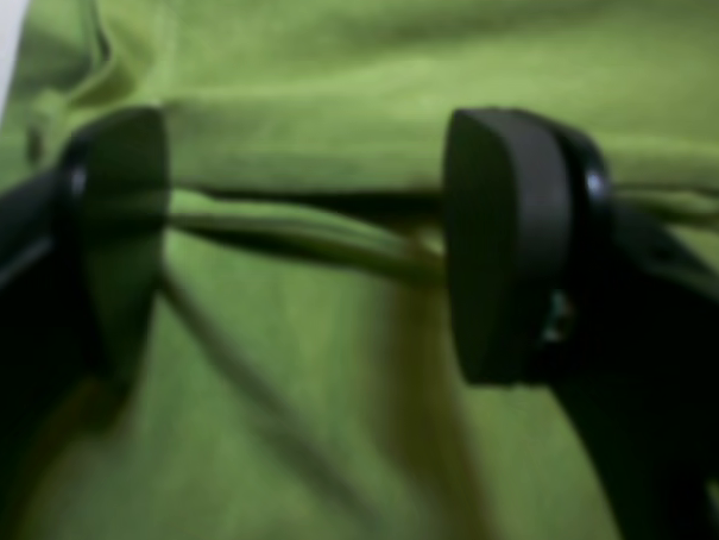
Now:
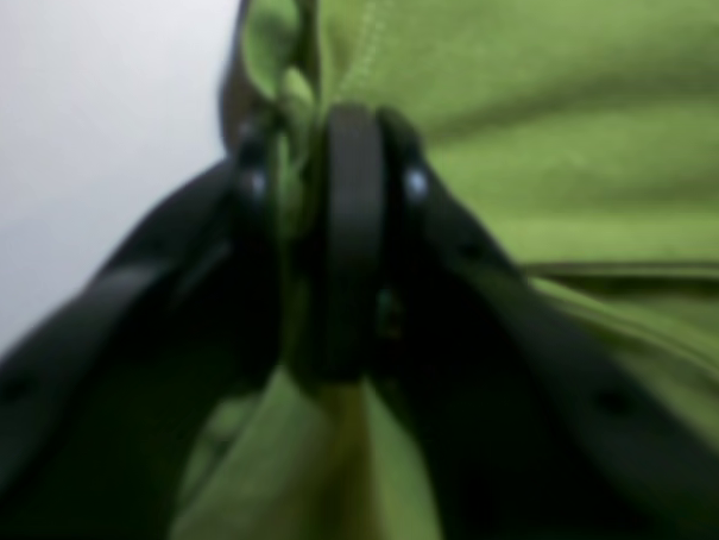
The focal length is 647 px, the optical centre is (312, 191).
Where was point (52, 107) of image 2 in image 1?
out of view
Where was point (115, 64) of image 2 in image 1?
out of view
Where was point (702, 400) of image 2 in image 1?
hidden
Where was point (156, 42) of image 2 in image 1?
out of view
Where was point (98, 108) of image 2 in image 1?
out of view
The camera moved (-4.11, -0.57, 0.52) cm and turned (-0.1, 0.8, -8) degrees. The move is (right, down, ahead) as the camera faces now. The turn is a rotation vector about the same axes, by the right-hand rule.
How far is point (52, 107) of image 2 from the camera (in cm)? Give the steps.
Match in image 1: out of view, so can't triangulate
Depth by eye: about 12.0 cm
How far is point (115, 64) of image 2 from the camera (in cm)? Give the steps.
Match in image 1: out of view, so can't triangulate
Depth by eye: about 12.3 cm
